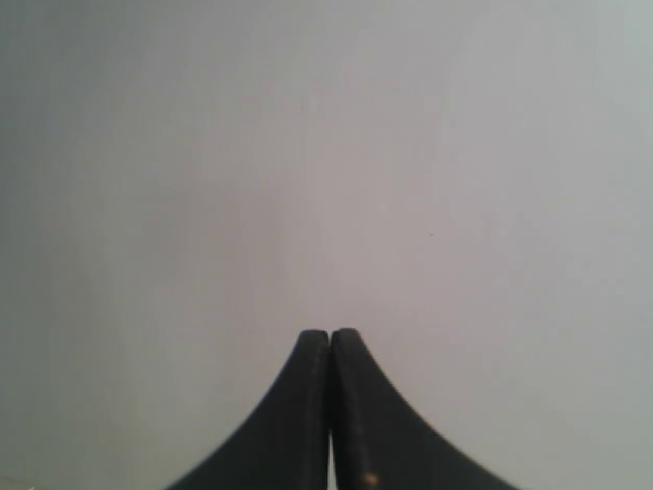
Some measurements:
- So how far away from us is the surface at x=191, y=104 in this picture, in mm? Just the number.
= 866
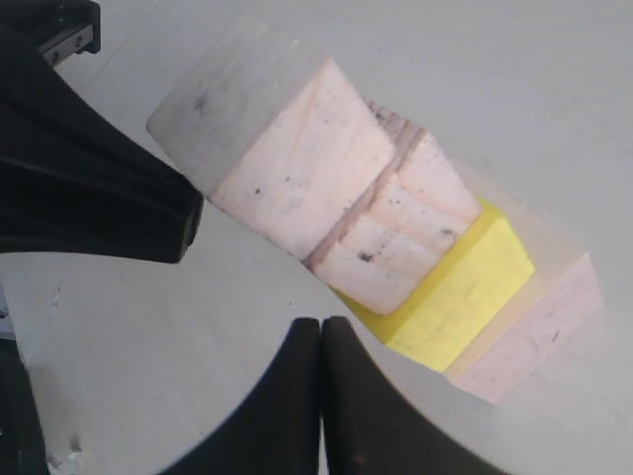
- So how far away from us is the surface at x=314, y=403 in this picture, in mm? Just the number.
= 85
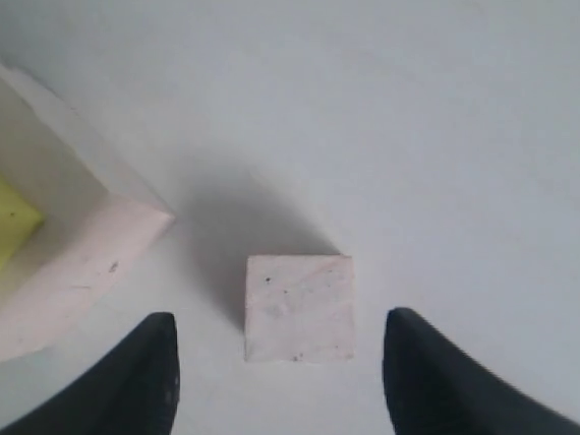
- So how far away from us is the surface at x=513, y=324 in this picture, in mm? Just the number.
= 218
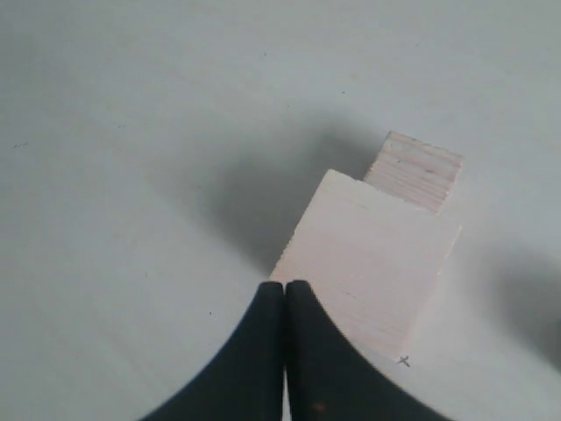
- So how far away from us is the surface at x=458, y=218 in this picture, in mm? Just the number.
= 308
